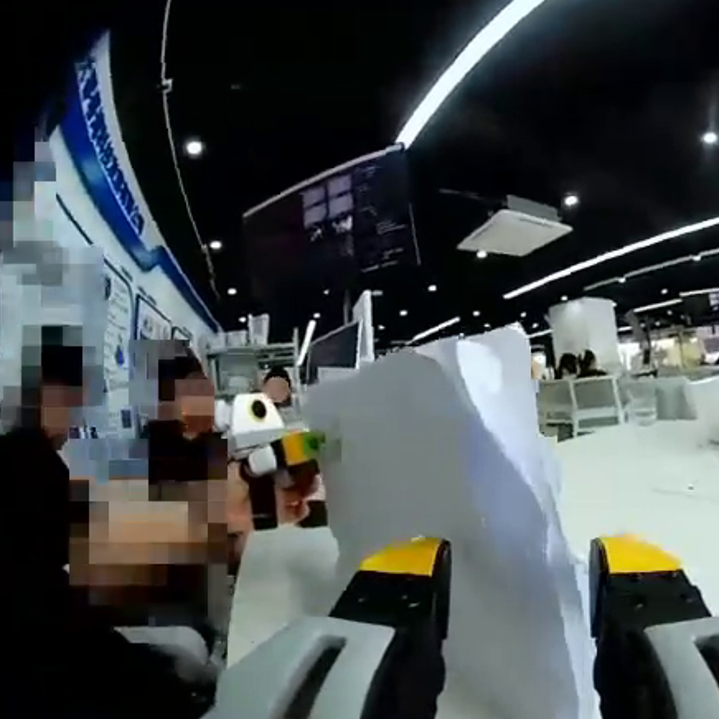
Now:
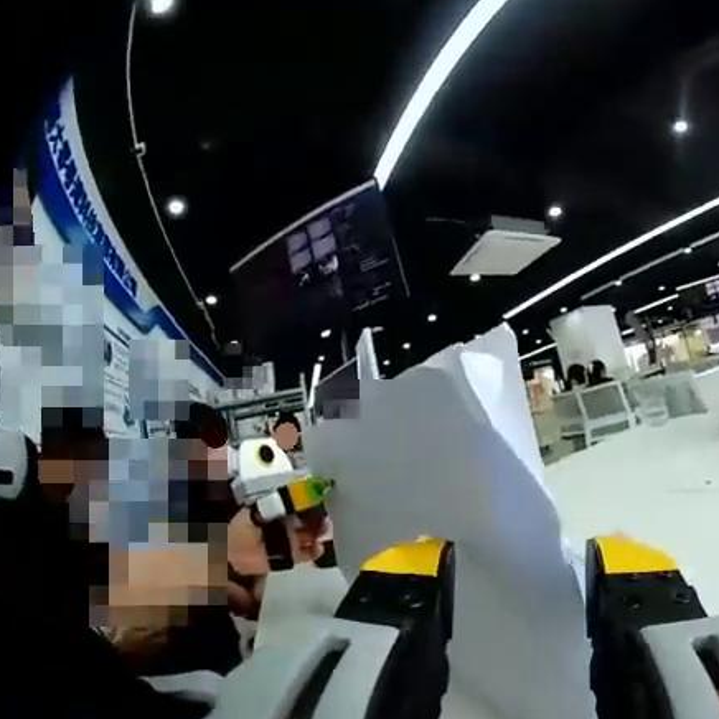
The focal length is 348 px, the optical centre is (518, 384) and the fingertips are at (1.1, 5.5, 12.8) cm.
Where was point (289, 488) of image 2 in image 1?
[282, 442]
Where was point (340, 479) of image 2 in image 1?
[341, 434]
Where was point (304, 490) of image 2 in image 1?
[298, 444]
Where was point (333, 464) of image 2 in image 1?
[333, 421]
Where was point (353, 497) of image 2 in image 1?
[353, 459]
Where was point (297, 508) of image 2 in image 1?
[289, 463]
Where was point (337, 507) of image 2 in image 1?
[331, 471]
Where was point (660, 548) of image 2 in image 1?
[664, 548]
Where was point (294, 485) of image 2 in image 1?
[288, 439]
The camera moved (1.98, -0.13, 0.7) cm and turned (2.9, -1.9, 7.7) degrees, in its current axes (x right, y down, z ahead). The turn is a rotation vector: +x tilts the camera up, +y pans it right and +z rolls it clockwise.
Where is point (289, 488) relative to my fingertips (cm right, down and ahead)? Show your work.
Same point in image 1: (282, 442)
Lens distortion: too large to triangulate
Depth by eye ≈ 25.2 cm
Right of the camera ≈ -20.5 cm
Down from the camera ≈ 9.4 cm
From the fingertips = (right, down, depth) − fingertips = (-20.5, 9.4, 25.2) − (1.1, 5.5, 12.8) = (-21.6, 3.9, 12.4) cm
Between the fingers? no
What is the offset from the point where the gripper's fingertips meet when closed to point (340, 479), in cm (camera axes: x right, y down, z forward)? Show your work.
Same point in image 1: (341, 434)
Lens distortion: too large to triangulate
Depth by eye ≈ 23.7 cm
Right of the camera ≈ -13.8 cm
Down from the camera ≈ 7.4 cm
From the fingertips = (right, down, depth) − fingertips = (-13.8, 7.4, 23.7) − (1.1, 5.5, 12.8) = (-14.9, 1.9, 10.9) cm
Between the fingers? no
